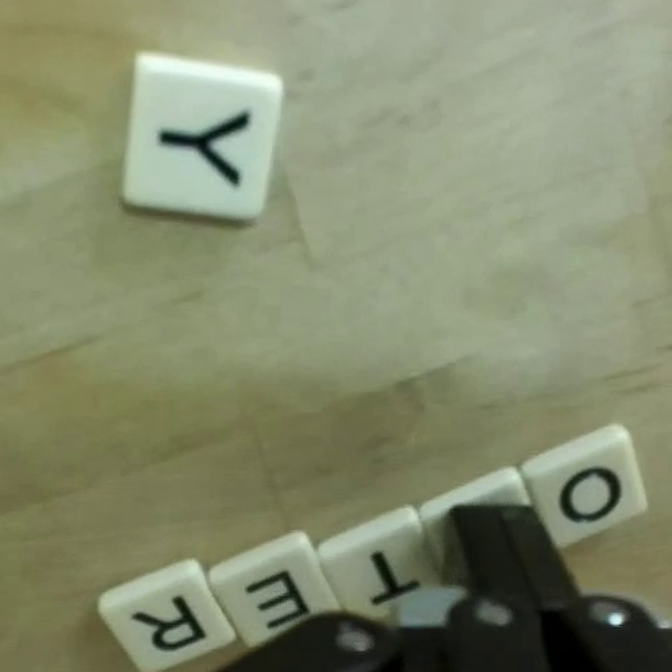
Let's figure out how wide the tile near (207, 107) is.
0.019 m.
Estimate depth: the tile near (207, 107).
0.129 m.
